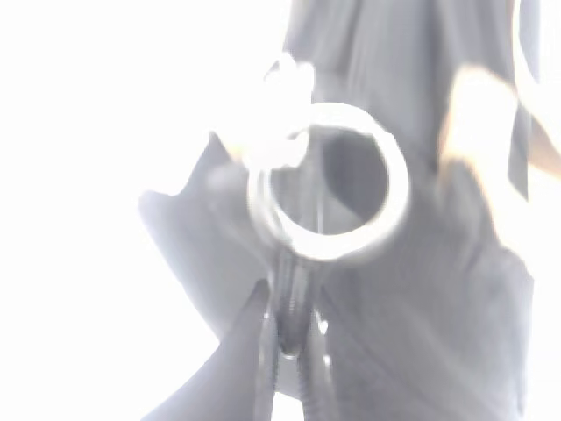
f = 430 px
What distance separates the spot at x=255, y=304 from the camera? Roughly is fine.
102 millimetres.
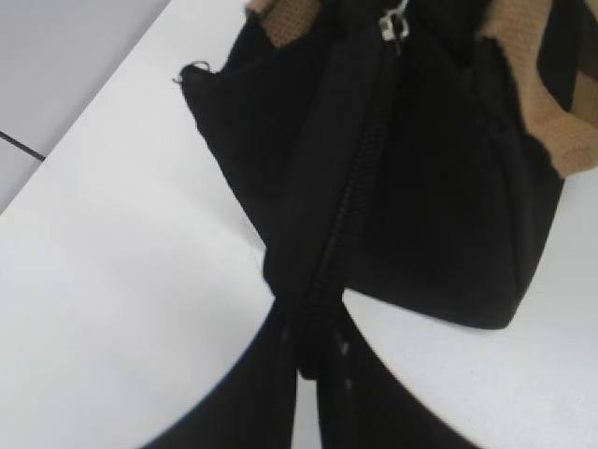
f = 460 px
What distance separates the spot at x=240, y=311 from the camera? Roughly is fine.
281 millimetres.
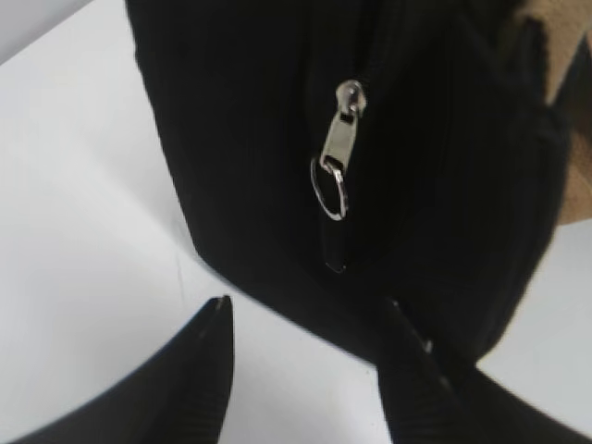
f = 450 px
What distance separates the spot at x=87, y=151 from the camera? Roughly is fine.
272 millimetres.
